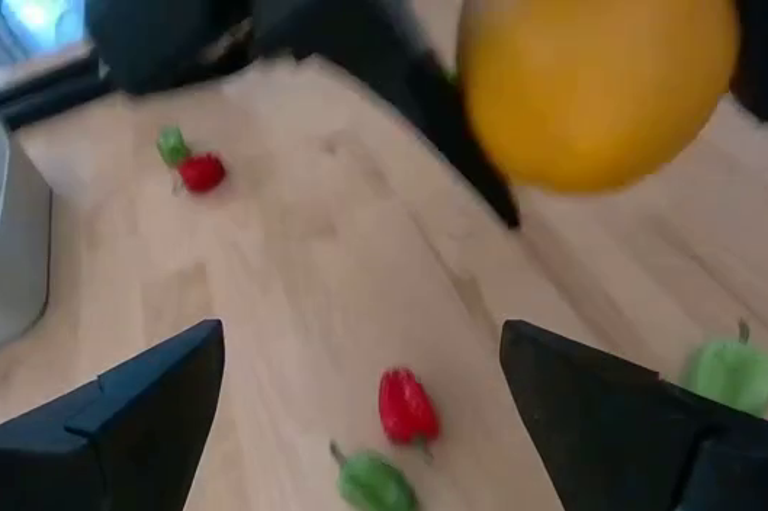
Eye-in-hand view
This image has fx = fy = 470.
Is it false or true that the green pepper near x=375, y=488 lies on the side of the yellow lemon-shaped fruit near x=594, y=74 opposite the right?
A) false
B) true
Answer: B
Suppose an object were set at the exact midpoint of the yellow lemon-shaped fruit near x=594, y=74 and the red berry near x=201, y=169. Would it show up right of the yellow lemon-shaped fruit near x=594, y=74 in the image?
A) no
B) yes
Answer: A
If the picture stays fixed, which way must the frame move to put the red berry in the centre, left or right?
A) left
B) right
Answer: A
